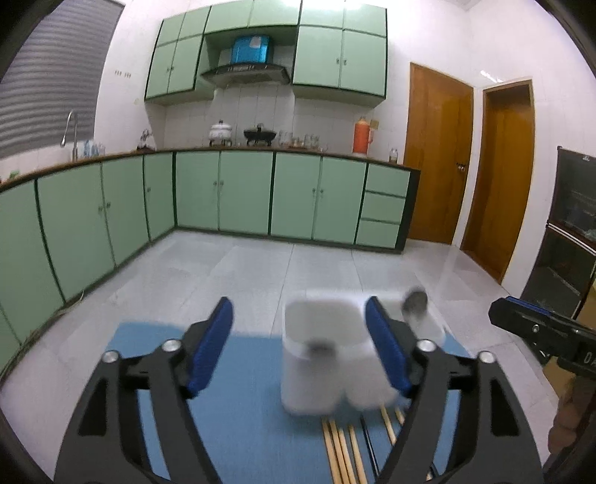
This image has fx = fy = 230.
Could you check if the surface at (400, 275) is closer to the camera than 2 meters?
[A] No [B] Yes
[B] Yes
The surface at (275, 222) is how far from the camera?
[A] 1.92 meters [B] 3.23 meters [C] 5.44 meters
[A] 1.92 meters
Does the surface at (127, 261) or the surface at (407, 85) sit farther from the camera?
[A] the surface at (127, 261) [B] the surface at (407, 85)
[B] the surface at (407, 85)
